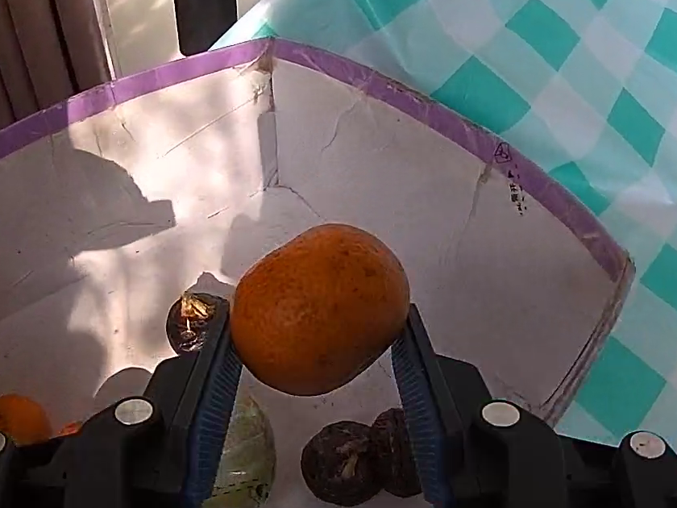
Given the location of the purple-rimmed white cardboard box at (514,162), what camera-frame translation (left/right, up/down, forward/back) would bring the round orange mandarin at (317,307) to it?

Right: 3.4 inches, then up: 1.5 inches, then forward: 4.2 inches.

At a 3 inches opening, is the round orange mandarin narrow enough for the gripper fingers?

Yes.

